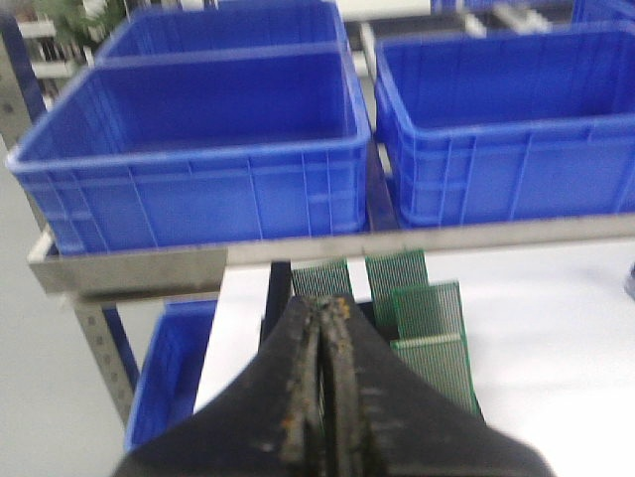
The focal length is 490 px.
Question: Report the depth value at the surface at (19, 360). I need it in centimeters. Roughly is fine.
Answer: 153

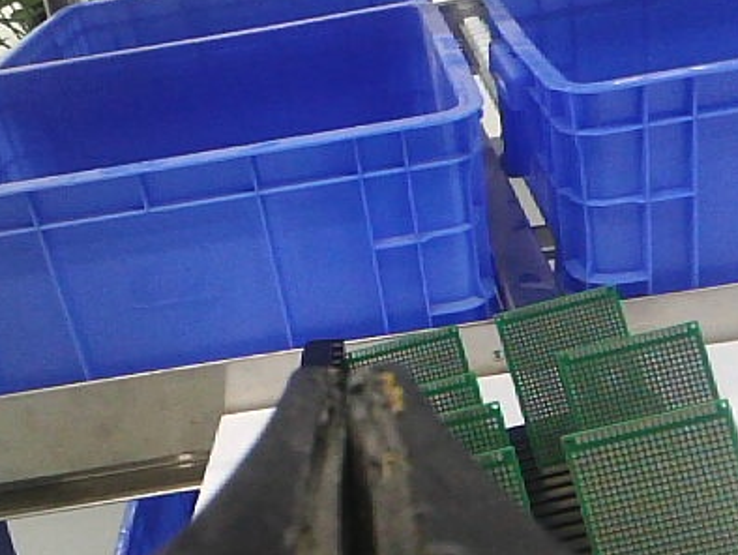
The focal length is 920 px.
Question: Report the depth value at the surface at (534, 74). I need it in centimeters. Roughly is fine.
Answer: 57

